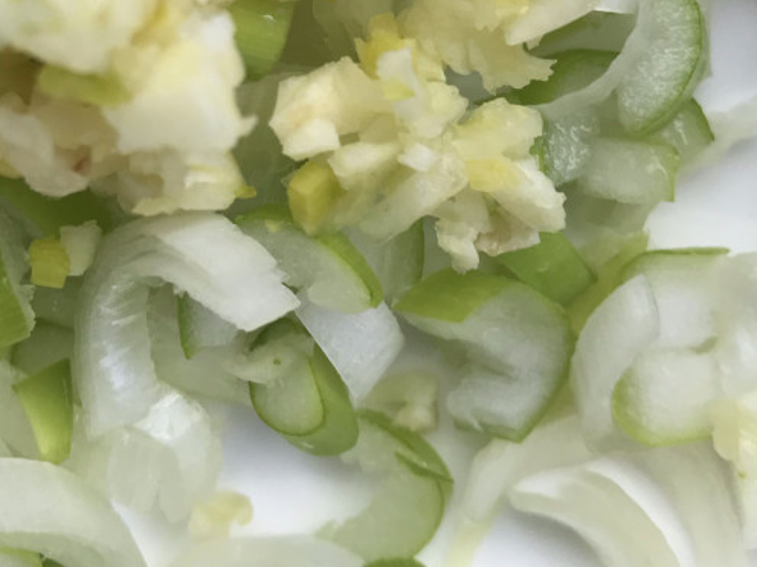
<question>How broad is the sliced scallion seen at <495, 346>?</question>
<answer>Roughly 1.0 centimeters</answer>
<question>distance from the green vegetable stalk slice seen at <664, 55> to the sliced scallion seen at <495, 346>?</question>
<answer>Roughly 2.3 centimeters</answer>
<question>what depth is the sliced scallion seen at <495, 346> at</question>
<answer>Roughly 12.2 centimeters</answer>
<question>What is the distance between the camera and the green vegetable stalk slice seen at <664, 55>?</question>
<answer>Roughly 12.3 centimeters</answer>
